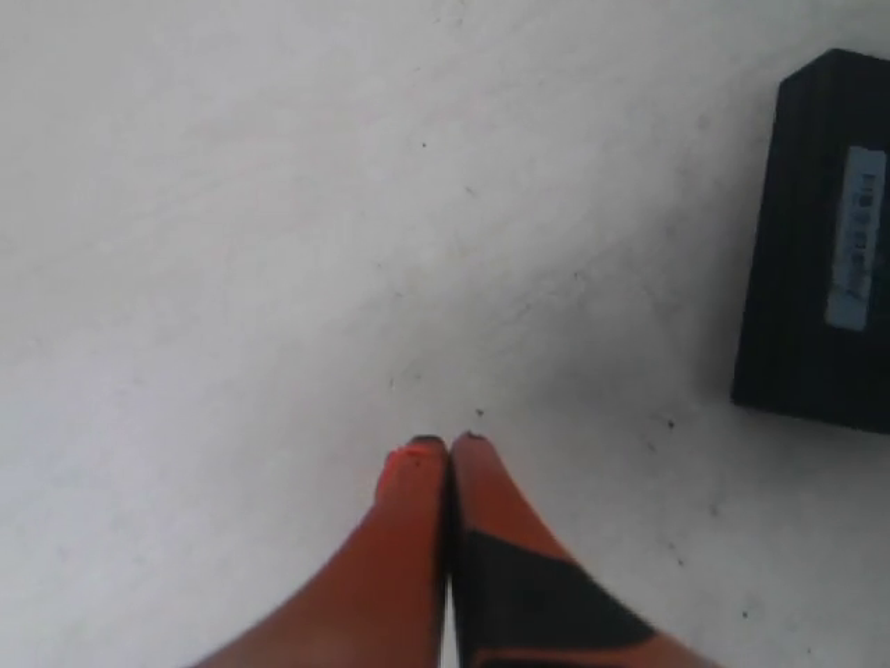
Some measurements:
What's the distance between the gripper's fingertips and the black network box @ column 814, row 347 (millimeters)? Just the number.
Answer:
84
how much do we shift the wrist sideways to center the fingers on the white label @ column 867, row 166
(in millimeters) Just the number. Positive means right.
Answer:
88
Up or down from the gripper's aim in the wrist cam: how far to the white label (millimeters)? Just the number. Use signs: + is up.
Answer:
47
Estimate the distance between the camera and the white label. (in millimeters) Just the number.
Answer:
147
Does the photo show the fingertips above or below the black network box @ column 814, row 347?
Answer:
below
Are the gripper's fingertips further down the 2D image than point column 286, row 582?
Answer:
no
